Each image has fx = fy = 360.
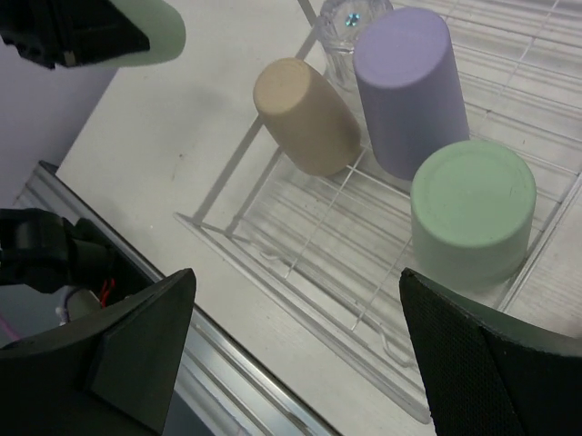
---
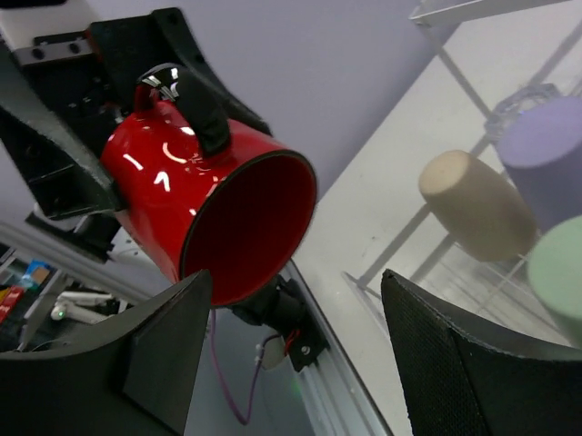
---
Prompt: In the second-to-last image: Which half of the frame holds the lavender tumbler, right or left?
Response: Right

